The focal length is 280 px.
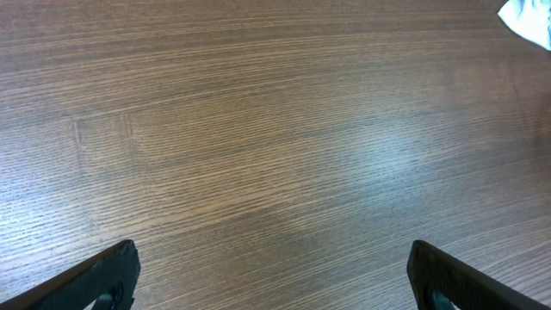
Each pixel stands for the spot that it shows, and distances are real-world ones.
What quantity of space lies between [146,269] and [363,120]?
23.1cm

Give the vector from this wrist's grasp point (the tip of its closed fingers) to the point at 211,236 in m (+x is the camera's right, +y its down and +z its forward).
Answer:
(-0.050, 0.030, 0.127)

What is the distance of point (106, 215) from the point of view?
0.673 feet

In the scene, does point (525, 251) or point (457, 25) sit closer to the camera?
point (525, 251)

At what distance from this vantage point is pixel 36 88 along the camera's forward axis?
208 millimetres

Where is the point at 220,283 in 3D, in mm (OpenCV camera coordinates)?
(-43, 100, 218)

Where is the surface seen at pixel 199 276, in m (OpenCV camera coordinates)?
(-0.059, 0.093, 0.214)

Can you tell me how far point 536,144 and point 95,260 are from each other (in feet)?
1.507

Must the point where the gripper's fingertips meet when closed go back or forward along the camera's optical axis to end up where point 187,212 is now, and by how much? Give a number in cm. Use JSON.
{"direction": "forward", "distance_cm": 12.5}

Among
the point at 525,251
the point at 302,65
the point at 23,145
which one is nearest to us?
the point at 23,145

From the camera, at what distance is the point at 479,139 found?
31.8cm

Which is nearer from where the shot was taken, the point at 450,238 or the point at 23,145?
the point at 23,145

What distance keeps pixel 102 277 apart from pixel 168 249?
5.74 inches

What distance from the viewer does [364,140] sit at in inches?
10.86

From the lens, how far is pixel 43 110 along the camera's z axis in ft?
0.677

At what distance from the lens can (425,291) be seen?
8.5 cm

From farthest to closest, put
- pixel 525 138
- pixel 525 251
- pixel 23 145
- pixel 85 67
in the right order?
pixel 525 138 → pixel 525 251 → pixel 85 67 → pixel 23 145

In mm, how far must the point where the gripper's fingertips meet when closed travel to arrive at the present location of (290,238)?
149

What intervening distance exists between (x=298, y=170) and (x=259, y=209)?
0.161ft

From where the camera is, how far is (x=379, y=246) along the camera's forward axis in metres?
0.260

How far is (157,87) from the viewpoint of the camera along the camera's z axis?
0.232 m

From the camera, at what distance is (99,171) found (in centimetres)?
20.9

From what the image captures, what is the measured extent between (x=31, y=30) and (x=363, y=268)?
1.102 feet

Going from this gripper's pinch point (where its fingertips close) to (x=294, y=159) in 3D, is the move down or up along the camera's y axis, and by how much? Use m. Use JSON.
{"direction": "up", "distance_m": 0.030}

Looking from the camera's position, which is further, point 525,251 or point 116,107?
point 525,251

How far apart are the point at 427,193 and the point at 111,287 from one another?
0.288 meters

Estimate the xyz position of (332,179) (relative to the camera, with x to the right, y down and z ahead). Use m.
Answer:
(0.053, 0.022, 0.259)
